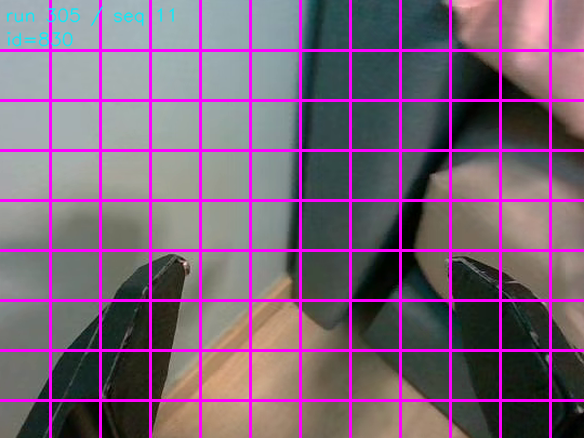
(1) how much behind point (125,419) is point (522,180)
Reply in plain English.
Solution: The distance from the camera to point (522,180) minus the distance to point (125,419) comes out to 260 millimetres.
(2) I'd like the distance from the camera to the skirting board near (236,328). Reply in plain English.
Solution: The z-distance from the camera to the skirting board near (236,328) is 712 millimetres.
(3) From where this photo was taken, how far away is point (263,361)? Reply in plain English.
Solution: The depth of point (263,361) is 695 millimetres.
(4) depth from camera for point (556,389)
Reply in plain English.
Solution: Point (556,389) has a depth from the camera of 69 millimetres.
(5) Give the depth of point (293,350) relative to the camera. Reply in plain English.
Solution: From where the picture was taken, point (293,350) is about 710 millimetres away.
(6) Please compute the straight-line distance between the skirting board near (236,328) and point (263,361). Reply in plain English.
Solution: The distance from the skirting board near (236,328) to point (263,361) is 68 millimetres.
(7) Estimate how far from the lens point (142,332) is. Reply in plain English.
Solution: In camera coordinates, point (142,332) has a depth of 82 millimetres.
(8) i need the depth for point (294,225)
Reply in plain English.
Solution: Seen from the camera, point (294,225) lies at a depth of 633 millimetres.
